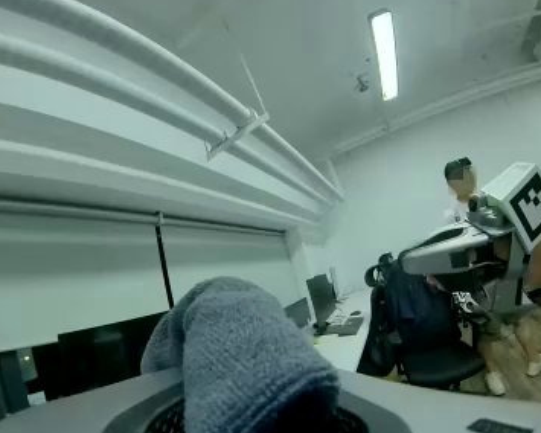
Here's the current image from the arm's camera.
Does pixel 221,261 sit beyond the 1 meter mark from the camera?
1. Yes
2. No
1.
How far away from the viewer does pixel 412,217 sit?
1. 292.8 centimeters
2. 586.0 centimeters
1.
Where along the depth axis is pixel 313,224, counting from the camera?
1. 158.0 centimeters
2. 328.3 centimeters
2.
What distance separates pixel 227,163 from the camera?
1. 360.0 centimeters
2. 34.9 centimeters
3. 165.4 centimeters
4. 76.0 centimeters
3.
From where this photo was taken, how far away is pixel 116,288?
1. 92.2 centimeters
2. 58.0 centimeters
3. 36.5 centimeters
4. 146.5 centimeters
1.
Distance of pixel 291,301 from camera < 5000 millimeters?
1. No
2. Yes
2.
